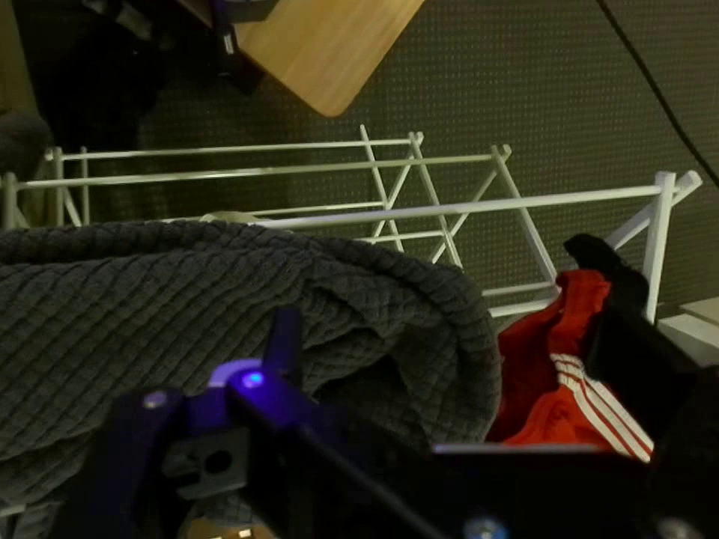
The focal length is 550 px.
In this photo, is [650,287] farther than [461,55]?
No

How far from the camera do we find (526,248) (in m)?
1.76

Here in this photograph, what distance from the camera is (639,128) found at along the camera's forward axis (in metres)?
1.79

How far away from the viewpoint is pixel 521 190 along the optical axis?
1.72 m

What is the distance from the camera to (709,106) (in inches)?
73.10

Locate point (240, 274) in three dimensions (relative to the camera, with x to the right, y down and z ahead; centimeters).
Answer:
(-6.3, 0.3, 29.2)

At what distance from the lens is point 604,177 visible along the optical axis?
179.8 centimetres

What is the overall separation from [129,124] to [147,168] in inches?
4.41

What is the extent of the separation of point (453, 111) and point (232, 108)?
0.62m

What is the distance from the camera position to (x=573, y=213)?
69.17 inches

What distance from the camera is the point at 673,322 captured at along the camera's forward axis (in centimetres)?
198.9

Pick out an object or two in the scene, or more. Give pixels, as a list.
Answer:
- blanket (114, 323)

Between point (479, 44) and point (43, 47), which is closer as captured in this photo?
point (43, 47)

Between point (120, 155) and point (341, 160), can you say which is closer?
point (120, 155)

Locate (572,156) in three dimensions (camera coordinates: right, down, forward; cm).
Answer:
(66.9, -35.4, 173.9)

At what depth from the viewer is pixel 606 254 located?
61.1cm

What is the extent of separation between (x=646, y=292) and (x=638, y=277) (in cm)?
2.0

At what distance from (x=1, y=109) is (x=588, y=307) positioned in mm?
868
